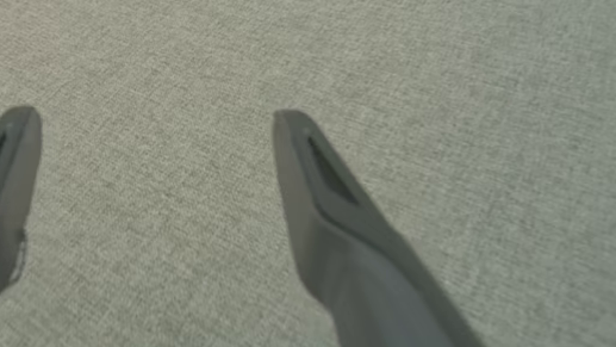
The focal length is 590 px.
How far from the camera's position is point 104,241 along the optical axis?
0.540 feet

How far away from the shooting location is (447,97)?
20.8cm

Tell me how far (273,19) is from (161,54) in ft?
0.156

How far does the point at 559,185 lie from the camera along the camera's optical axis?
0.614ft

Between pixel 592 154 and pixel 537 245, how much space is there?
4.0 centimetres

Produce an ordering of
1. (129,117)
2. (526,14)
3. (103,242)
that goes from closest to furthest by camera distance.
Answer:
1. (103,242)
2. (129,117)
3. (526,14)

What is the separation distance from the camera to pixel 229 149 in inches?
7.40

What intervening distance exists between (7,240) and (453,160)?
0.141m

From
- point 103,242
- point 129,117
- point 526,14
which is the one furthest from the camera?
point 526,14

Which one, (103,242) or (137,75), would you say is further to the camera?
(137,75)

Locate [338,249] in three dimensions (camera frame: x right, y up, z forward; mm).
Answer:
(4, -10, 87)

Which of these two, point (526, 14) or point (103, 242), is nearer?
point (103, 242)

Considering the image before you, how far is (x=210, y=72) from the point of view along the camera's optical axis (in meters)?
0.211

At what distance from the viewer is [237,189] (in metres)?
0.178

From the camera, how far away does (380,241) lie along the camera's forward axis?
0.086m

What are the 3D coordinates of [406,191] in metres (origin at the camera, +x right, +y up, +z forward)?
(0.026, -0.004, 0.182)

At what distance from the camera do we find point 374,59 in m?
0.219

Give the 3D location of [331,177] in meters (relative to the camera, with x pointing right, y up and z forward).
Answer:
(0.003, 0.000, 0.098)

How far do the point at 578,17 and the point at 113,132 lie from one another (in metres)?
0.176

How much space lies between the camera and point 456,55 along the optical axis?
8.80 inches

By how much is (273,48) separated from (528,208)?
0.315 feet

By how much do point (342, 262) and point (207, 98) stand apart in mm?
128
